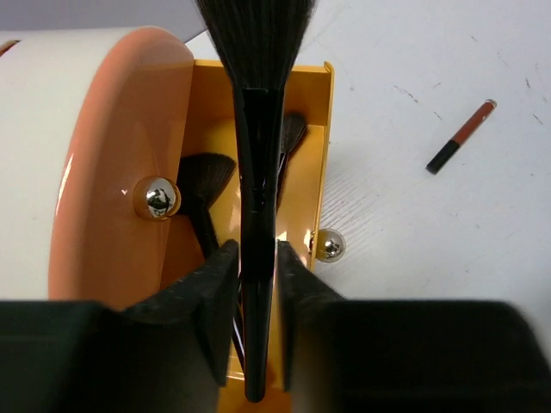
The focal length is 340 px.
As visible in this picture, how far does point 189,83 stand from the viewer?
212 millimetres

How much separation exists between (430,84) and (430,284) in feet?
0.740

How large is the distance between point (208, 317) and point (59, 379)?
0.150ft

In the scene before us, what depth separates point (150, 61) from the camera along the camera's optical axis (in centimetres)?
16.5

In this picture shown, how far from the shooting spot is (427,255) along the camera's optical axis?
346 mm

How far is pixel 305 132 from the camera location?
0.276m

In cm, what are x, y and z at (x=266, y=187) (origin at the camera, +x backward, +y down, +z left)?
(-11.6, -0.8, 0.1)

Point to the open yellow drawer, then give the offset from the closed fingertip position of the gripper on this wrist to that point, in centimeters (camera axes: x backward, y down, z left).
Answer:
(315,163), offset (-12.5, -5.4, -4.3)

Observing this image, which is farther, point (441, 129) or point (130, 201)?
point (441, 129)

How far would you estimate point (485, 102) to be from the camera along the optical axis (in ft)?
1.212

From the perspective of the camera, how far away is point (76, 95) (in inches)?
5.25

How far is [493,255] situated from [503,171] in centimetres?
9.2

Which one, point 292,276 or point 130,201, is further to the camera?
point 130,201

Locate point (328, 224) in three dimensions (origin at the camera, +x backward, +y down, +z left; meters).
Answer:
(-0.364, 0.015, -0.064)

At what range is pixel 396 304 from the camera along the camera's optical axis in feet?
0.112

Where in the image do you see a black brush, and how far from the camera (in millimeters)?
[256, 129], 105 millimeters

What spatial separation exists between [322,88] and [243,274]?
0.492 ft

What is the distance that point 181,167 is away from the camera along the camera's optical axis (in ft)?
0.900
